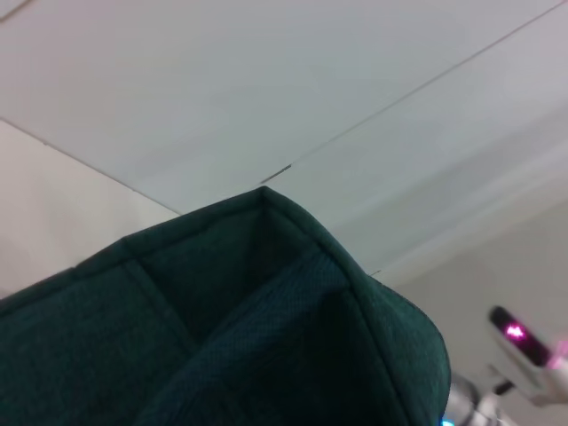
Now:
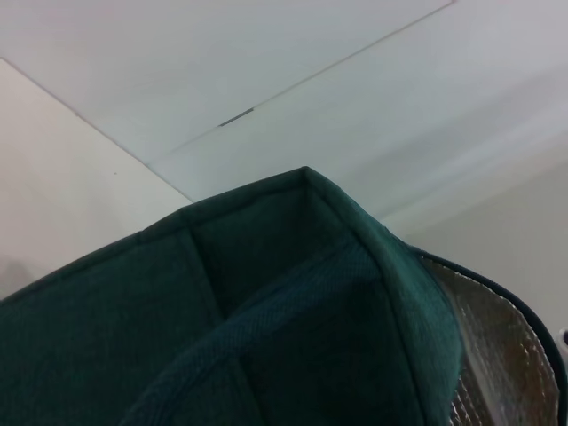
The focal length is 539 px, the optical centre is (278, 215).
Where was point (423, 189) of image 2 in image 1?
[466, 214]
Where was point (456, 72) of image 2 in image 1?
[481, 115]
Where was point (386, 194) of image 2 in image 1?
[427, 223]
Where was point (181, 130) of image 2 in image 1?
[224, 192]
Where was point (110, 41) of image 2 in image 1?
[158, 134]
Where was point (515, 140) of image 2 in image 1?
[555, 163]
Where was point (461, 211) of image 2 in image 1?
[510, 229]
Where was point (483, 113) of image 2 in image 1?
[516, 144]
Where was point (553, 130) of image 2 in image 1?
out of view
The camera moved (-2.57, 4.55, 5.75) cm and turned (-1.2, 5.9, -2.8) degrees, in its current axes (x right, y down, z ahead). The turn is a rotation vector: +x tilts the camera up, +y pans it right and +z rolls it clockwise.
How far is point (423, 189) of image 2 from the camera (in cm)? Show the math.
Same point in image 1: (466, 214)
Lens distortion: small
Without the rotation = (466, 214) rotated by (1.2, -5.9, 2.8) degrees = (406, 210)
Parallax in y = 210 - 189 = 21 px
Pixels from centre = 210 - 215 = -5 px
Depth = (focal length × move down - pixels from centre × move ahead) / parallax = (539 × 4.55 - (-5) × 5.75) / 21 = (2452.45 - (-28.75)) / 21 = 2481.2 / 21 = 118.2 cm
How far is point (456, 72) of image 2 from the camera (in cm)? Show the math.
Same point in image 1: (481, 115)
Lens distortion: small
Without the rotation = (481, 115) rotated by (1.2, -5.9, 2.8) degrees = (425, 115)
Parallax in y = 115 - 72 = 43 px
Pixels from centre = 115 - 215 = -100 px
Depth = (focal length × move down - pixels from centre × move ahead) / parallax = (539 × 4.55 - (-100) × 5.75) / 43 = (2452.45 - (-575)) / 43 = 3027.45 / 43 = 70.4 cm
